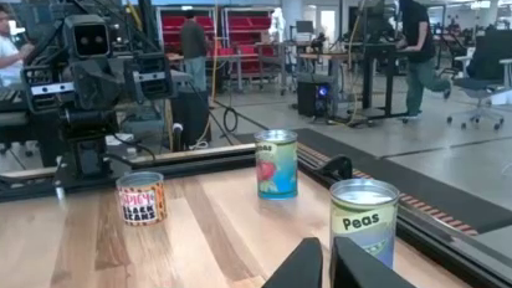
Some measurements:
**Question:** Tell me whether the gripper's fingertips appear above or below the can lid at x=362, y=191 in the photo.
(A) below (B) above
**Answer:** A

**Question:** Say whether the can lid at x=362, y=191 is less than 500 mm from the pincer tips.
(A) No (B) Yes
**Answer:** B

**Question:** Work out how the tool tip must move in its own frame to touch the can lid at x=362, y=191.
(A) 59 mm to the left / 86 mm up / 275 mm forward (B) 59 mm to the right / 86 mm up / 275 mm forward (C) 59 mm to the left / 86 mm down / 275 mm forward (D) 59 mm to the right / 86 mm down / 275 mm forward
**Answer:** D

